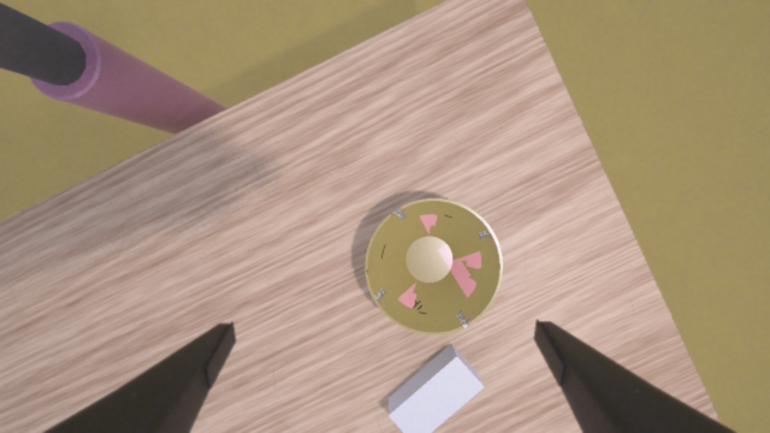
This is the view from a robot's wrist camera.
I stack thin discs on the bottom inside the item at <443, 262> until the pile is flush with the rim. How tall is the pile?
5.7 cm
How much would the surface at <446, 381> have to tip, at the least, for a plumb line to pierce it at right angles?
0°
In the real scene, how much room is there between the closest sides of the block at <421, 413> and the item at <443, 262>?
3.6 cm
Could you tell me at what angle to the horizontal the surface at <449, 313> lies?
54°
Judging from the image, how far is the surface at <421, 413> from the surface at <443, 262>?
17.0 cm
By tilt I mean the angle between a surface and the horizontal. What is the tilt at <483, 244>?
55°
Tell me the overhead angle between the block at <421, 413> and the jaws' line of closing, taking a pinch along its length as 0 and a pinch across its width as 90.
41°
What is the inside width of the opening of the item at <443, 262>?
14.1 cm
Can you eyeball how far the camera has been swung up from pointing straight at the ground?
2°
